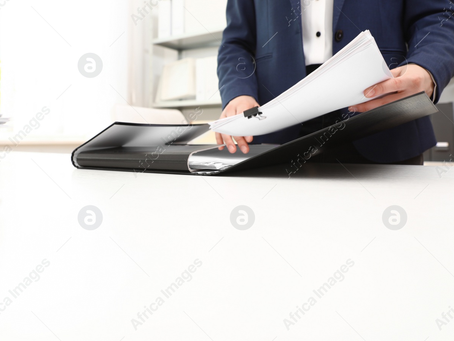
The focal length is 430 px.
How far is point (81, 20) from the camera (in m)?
2.530
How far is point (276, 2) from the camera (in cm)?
100.0
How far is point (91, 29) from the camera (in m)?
2.590
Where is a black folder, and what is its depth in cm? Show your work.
Position in the image: (178, 150)
Opposite edges: (72, 159), (434, 110)
Apparent size = sqrt((434 - 72)^2 + (159 - 110)^2) = 365 px
Physical size ≈ 52.9 cm
Distance from the camera = focal length * physical size / apparent size = 430 * 52.9 / 365 = 62.3 cm
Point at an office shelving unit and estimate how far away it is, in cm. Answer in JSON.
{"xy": [186, 45], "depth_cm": 294.9}
